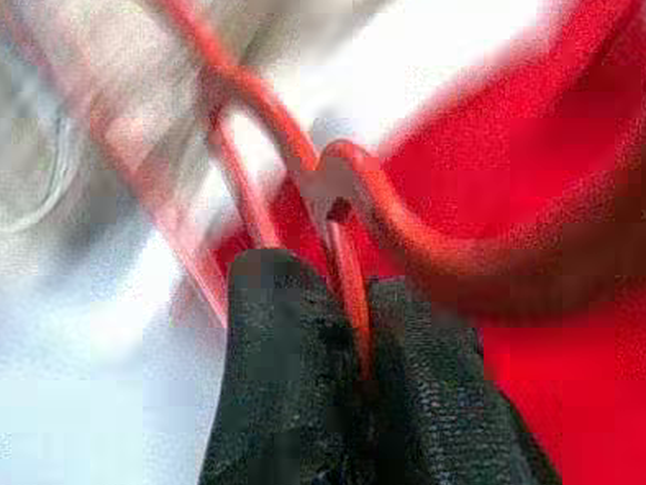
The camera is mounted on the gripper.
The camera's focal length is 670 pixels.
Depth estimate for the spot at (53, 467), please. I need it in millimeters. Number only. 228
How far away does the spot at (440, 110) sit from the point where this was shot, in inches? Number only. 10.3
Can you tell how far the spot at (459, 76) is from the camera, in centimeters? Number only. 27.4
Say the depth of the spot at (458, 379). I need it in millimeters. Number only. 66
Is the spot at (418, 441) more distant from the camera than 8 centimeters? no
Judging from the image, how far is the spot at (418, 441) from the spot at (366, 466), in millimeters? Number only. 7
